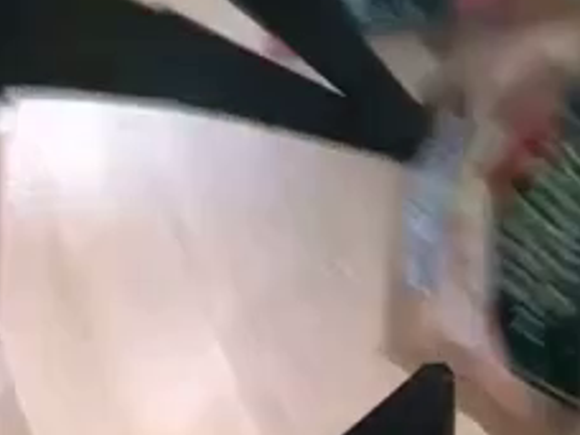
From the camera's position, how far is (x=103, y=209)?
0.240m

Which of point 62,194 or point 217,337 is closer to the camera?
point 217,337

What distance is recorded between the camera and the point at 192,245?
0.211 meters

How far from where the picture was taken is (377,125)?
0.145m

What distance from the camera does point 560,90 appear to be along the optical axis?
12.1 centimetres

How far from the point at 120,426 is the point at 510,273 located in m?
0.144

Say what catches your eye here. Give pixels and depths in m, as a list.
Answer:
- packet (535, 270): 0.115 m

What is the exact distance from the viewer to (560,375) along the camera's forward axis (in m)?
0.111

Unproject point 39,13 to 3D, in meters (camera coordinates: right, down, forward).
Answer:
(-0.032, -0.027, 0.123)

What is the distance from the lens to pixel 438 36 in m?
0.155

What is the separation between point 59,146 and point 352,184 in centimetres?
11.5

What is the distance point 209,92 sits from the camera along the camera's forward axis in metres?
0.135

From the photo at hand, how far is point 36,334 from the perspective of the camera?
26.5cm

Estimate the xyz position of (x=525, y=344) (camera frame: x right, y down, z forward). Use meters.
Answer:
(0.034, 0.018, 0.116)

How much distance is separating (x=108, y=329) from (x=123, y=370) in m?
0.013

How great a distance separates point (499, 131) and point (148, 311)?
12.4 centimetres

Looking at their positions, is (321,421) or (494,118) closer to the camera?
(494,118)

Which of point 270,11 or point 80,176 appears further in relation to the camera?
point 80,176
